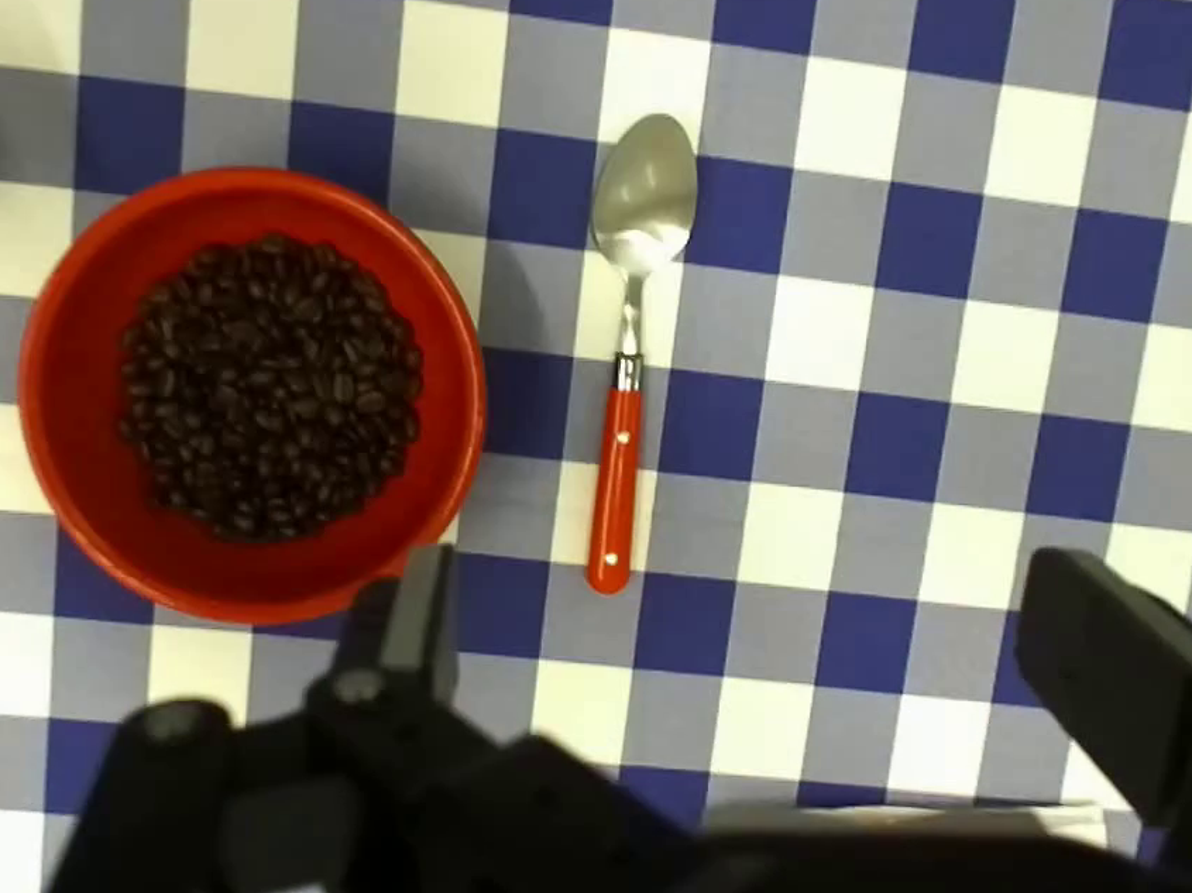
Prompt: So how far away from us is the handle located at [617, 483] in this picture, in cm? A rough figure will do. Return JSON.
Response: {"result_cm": 42}

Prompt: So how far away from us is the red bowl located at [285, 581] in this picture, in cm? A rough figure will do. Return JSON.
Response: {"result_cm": 39}

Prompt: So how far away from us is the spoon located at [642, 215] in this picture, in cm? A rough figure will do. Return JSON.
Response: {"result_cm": 40}

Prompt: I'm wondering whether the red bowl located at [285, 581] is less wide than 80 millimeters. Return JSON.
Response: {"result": false}

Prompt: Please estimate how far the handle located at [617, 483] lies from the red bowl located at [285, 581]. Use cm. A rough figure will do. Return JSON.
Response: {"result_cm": 14}

